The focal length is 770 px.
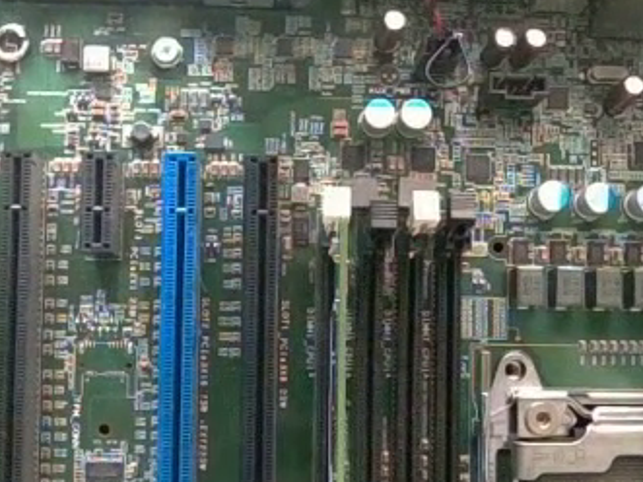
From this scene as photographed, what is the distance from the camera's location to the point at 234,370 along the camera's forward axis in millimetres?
199

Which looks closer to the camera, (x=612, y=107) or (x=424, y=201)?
(x=424, y=201)

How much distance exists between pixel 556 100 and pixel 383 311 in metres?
0.08

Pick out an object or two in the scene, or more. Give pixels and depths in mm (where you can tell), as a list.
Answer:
- motherboard (109, 247): 195 mm
- ram (340, 405)

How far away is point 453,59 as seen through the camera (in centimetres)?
19.9

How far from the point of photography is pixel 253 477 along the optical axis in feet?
0.62

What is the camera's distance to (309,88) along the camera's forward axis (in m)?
0.21

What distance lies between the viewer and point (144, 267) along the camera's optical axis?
202mm

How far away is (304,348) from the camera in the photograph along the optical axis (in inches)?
7.94

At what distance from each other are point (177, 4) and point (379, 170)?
0.07 m

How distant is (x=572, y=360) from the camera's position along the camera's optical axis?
0.675ft

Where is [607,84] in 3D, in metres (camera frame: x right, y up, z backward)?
(0.078, 0.042, -0.218)

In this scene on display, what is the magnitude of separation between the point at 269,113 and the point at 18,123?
6.7 centimetres

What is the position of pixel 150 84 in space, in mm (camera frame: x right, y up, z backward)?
(-46, 42, -210)

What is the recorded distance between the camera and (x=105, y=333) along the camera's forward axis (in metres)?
0.20

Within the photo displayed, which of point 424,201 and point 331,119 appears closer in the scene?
point 424,201

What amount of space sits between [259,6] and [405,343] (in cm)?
9.9
